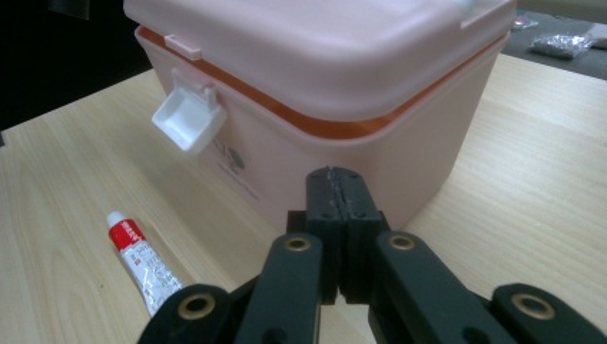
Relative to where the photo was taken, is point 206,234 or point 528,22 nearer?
point 206,234

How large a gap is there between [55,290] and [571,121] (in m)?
0.478

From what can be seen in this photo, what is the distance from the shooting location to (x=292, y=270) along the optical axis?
6.1 centimetres

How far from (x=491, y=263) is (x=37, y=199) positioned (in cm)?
38.8

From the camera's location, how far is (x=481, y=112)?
0.330m

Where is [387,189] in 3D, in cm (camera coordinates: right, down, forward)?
(4.4, 1.0, 16.3)

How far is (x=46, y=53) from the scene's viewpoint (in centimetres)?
43.8

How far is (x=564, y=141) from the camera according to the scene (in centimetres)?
29.2

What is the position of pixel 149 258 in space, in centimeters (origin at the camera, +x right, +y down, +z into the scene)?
(-10.7, 6.0, 21.5)

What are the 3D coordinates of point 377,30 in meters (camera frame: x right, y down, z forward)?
(0.026, -0.050, 0.111)

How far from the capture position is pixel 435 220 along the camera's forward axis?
24.2cm

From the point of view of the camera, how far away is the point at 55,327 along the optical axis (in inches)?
8.08

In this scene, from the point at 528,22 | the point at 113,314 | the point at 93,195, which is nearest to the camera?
the point at 113,314

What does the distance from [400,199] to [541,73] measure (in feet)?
1.063

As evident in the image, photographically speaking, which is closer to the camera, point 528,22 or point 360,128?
point 360,128

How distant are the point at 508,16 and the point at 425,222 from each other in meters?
0.144

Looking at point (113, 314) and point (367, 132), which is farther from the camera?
point (113, 314)

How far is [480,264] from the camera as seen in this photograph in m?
0.214

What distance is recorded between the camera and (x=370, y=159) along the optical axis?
0.372 feet

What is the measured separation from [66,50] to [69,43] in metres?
0.011

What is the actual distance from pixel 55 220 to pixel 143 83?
0.739ft

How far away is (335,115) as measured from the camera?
115 millimetres

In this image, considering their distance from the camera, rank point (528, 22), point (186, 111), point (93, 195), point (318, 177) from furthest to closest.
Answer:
point (528, 22), point (93, 195), point (186, 111), point (318, 177)
